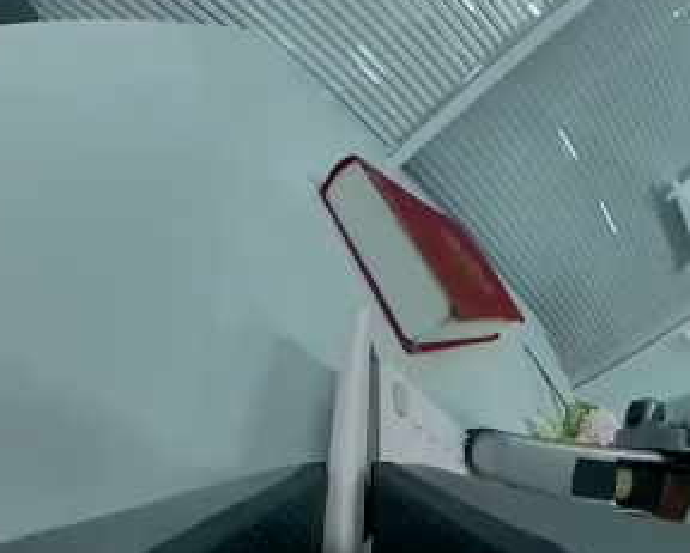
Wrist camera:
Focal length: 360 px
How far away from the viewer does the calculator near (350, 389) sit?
Roughly 115 mm from the viewpoint.

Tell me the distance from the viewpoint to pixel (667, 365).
About 1355 mm.

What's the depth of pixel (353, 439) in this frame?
I'd say 103 mm.

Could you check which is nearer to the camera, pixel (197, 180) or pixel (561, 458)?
Pixel (561, 458) is in front.

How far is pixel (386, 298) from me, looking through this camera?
277 mm from the camera.

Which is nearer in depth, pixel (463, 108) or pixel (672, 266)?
Pixel (463, 108), it seems.

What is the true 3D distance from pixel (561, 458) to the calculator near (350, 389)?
I get 135 mm.

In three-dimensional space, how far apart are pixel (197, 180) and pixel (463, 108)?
That's roughly 645 mm.

